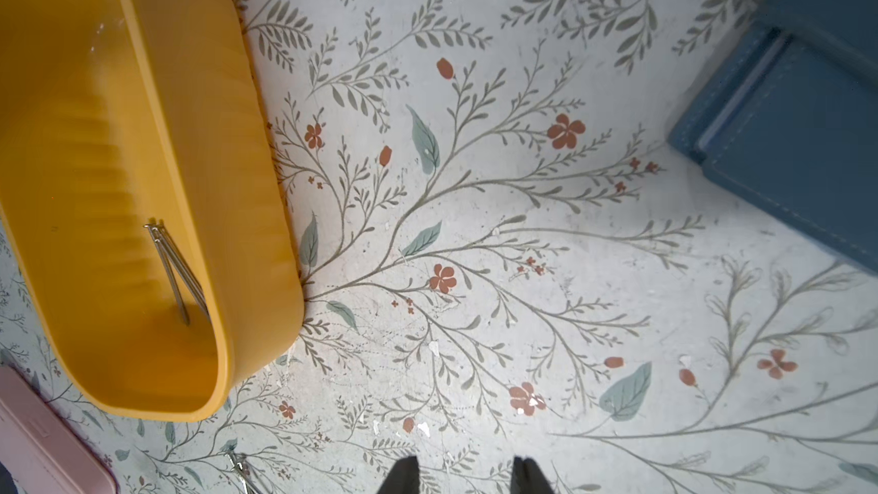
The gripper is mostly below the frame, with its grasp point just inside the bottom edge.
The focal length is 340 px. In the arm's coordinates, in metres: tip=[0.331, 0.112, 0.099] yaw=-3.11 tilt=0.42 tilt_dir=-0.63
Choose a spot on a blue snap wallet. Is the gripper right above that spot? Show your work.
Blue snap wallet: at (827, 122)
Going straight down, the gripper lands at: (530, 348)
Error right in the image ≈ 0.095 m
Error up in the image ≈ 0.093 m
Image right, in the arm's axes = (cos(yaw), sin(yaw)) = (cos(-3.11), sin(-3.11)) = (-1.000, -0.032)
Image up, in the arm's axes = (-sin(yaw), cos(yaw)) = (0.032, -1.000)
Move = error right · image right + error up · image up = 0.095 · (-1.000, -0.032) + 0.093 · (0.032, -1.000) = (-0.092, -0.096) m
New position = tip + move = (0.331, 0.112) + (-0.092, -0.096) = (0.239, 0.016) m
Distance to move = √((-0.092)² + (-0.096)²) = 0.133 m
Lined up (within 0.02 m)? 0.133 ≥ 0.02, so no
